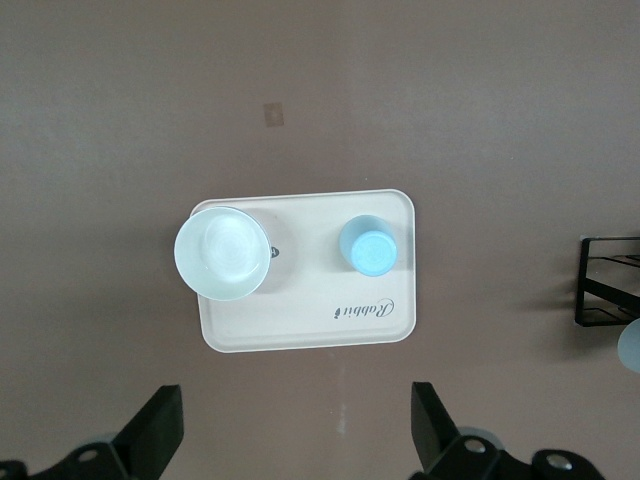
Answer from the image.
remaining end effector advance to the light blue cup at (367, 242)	29.4 centimeters
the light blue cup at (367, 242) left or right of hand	right
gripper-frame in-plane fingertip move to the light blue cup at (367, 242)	right: 6.2 centimeters, up: 3.9 centimeters
